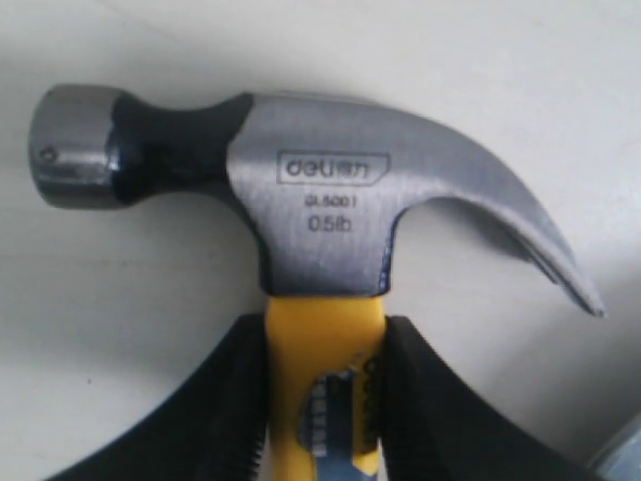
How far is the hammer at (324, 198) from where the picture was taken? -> 94 millimetres
